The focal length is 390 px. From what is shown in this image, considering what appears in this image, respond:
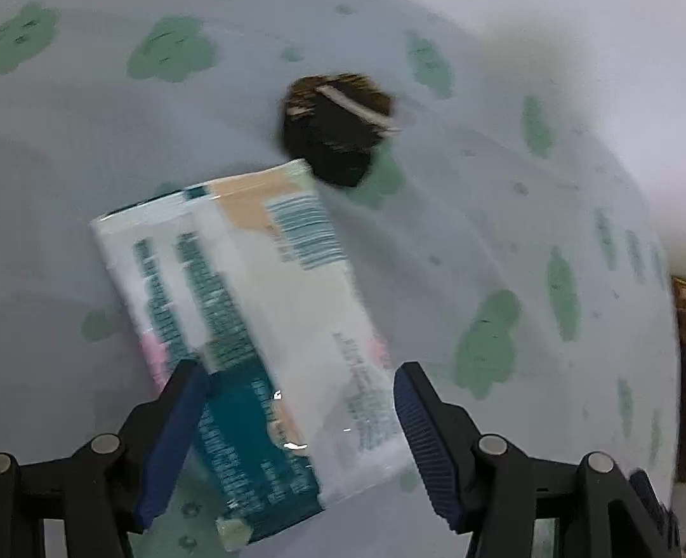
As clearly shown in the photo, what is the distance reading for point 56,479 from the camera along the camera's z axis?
5.8 cm

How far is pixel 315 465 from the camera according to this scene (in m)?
0.13

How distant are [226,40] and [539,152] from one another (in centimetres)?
26.2

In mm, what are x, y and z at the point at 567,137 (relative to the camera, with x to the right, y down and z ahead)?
(232, -138, 330)

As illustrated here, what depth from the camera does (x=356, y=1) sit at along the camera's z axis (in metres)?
0.24

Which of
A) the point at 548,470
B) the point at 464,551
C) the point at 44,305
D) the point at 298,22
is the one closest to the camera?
the point at 548,470

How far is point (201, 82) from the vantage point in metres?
0.17

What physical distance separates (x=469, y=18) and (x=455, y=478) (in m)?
0.35

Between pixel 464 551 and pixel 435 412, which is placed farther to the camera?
pixel 464 551

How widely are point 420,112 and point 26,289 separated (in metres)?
0.24

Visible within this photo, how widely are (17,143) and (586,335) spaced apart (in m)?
0.38

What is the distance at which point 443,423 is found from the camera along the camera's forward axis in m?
0.09

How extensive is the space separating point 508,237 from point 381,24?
17.9 centimetres

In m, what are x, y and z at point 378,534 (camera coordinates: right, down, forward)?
(0.020, 0.118, 0.152)

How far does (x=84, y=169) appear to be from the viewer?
0.443 ft

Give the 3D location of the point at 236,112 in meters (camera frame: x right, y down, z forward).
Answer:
(-0.051, -0.082, 0.175)

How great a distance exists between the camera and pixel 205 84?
171 millimetres

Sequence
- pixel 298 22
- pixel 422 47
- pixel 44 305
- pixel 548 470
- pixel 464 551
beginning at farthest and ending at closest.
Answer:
1. pixel 422 47
2. pixel 298 22
3. pixel 464 551
4. pixel 44 305
5. pixel 548 470

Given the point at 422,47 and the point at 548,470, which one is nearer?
the point at 548,470

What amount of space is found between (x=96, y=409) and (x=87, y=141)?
0.12 m

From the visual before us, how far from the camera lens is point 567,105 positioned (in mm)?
348

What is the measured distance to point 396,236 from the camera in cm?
19.8

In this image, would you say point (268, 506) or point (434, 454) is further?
point (268, 506)
